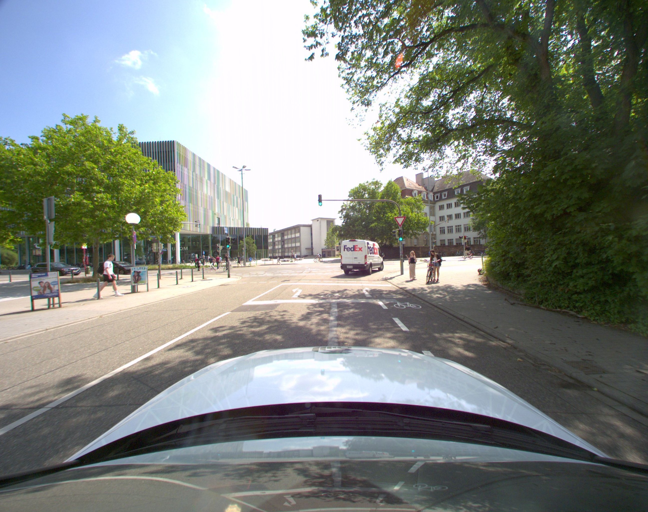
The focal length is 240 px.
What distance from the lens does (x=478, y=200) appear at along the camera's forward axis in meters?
7.60

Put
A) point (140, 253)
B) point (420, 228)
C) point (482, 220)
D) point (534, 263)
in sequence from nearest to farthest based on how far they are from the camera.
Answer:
point (534, 263) < point (482, 220) < point (420, 228) < point (140, 253)

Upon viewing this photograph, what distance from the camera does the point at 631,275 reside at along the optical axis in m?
4.13

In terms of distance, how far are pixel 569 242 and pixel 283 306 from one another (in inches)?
279

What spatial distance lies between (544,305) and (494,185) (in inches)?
159

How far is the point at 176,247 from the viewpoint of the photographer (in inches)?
2536

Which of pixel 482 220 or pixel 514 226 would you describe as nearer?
pixel 514 226

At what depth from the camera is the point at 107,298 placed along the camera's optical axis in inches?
412

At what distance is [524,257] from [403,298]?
3609 millimetres

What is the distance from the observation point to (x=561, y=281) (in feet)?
18.6

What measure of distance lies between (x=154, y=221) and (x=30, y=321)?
12327mm

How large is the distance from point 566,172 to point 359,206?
148 feet

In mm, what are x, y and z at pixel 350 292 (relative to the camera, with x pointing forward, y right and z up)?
(9722, 897, -1508)

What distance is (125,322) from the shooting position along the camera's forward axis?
6.31 meters

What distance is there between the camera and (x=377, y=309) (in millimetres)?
6781

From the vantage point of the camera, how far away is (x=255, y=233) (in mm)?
75693

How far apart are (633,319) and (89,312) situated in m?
13.5

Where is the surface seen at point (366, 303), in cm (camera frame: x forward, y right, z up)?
(745, 116, -149)

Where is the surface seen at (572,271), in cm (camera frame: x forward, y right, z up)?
(531, 536, -36)

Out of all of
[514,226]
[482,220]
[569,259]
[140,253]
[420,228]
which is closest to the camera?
[569,259]

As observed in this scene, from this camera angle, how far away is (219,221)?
244 feet

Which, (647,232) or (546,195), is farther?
(546,195)

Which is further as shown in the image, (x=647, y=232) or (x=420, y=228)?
(x=420, y=228)
